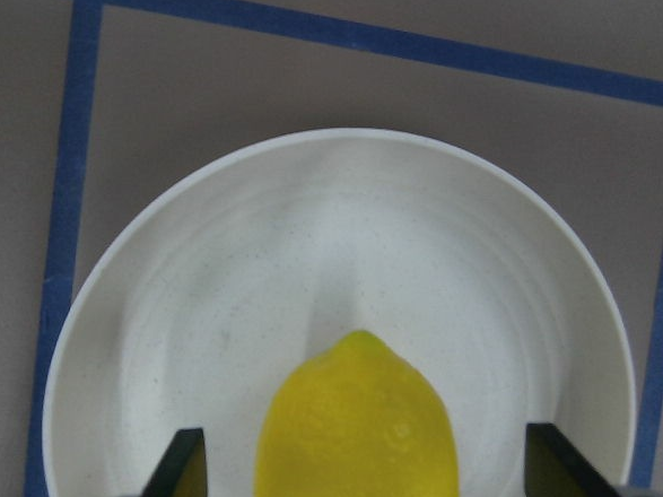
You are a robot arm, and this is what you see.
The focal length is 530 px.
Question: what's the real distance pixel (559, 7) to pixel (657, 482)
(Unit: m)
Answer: 0.196 m.

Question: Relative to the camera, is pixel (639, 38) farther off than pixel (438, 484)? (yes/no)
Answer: Yes.

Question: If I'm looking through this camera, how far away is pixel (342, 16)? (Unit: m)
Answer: 0.191 m.

